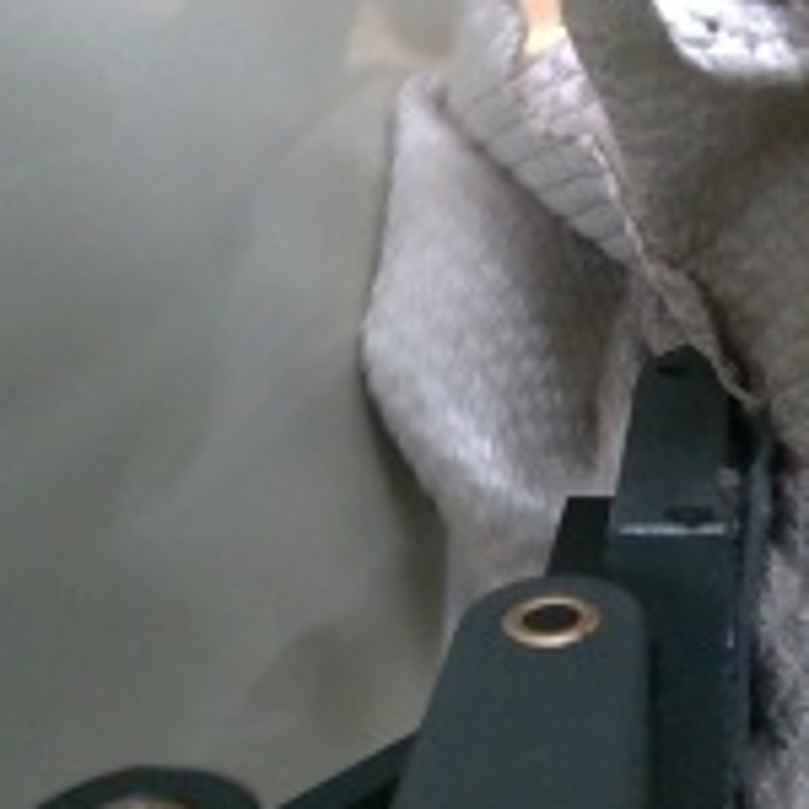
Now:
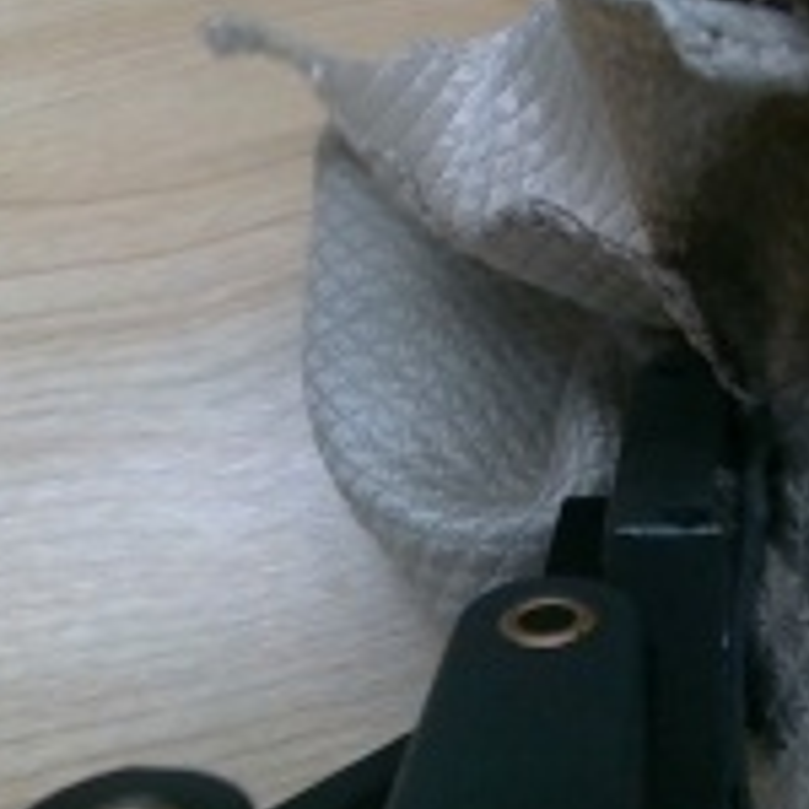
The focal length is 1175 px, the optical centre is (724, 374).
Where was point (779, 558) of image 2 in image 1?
moved
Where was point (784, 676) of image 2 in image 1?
moved
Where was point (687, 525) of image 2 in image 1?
on the gripper
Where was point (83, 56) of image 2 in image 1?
out of view
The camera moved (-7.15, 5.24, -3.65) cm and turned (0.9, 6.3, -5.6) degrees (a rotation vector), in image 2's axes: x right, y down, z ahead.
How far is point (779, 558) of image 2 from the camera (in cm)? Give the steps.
In image 1: it moved, so can't triangulate
Depth by eye ≈ 9.0 cm
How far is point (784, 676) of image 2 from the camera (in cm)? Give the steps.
In image 1: it moved, so can't triangulate
Depth by eye ≈ 8.6 cm
